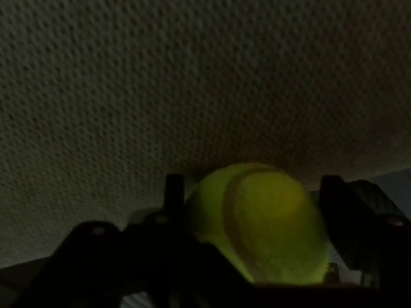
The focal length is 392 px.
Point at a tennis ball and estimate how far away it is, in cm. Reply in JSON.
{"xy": [267, 222], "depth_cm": 14.2}
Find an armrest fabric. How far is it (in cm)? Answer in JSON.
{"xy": [133, 95], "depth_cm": 13.8}
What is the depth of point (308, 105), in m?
0.148
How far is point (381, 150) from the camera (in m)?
0.178
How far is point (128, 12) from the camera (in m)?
0.121
